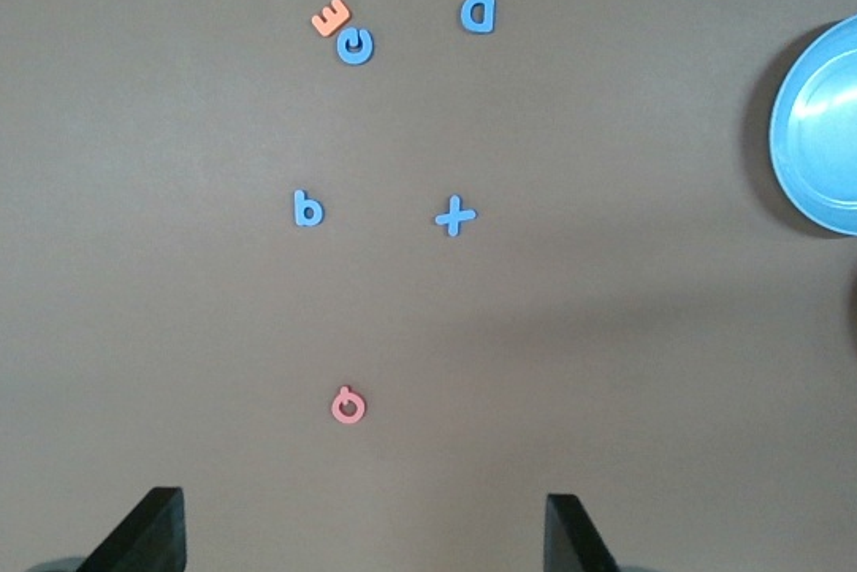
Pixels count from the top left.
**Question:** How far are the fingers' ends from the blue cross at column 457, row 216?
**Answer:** about 17.5 in

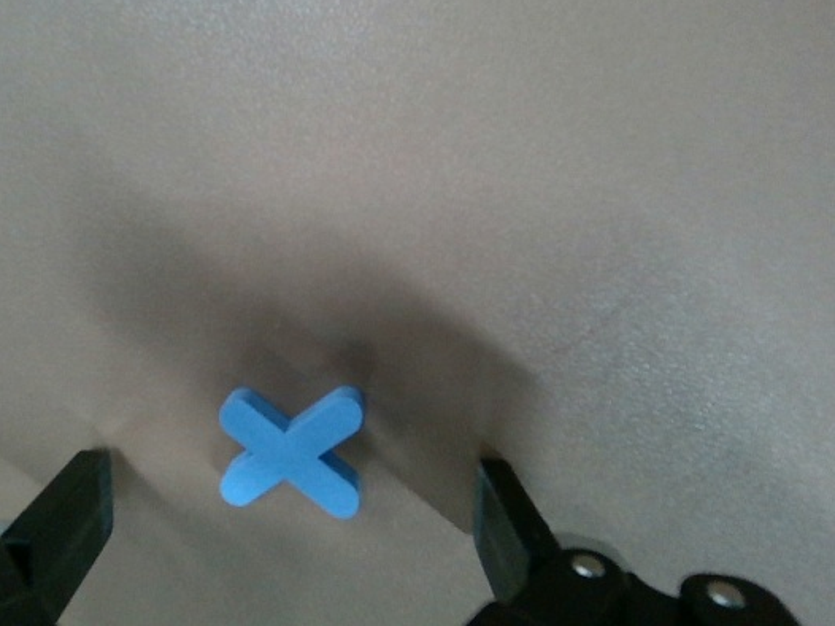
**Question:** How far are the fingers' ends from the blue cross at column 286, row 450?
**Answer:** about 1.3 in

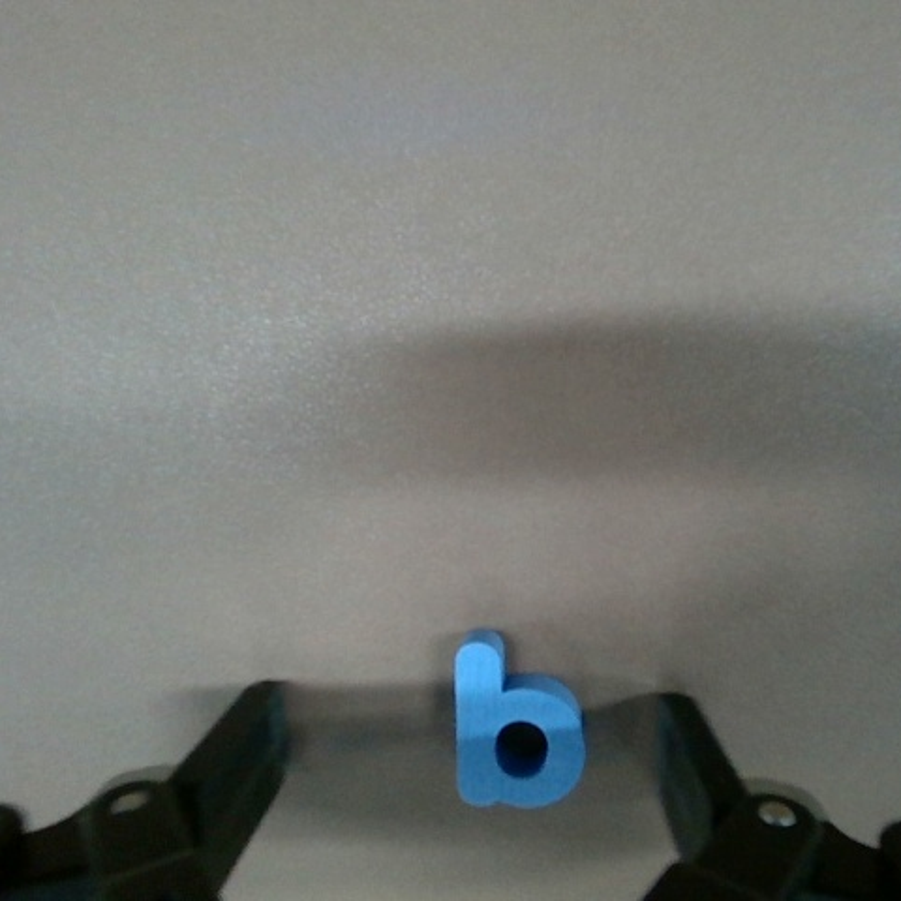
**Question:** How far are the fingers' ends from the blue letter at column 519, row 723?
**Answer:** about 0.8 in

